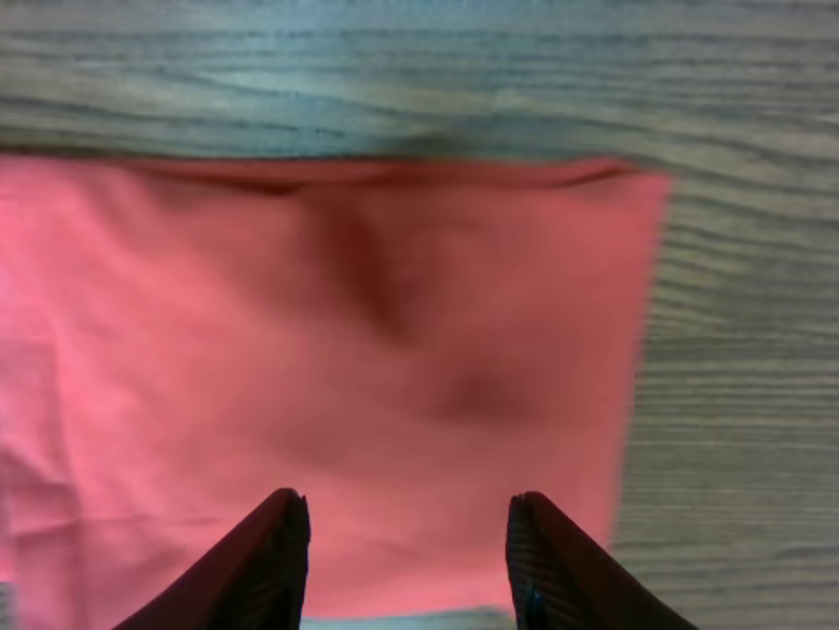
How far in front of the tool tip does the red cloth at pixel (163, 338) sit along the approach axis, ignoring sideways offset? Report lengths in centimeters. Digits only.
9.9
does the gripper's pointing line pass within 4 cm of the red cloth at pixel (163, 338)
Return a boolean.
false
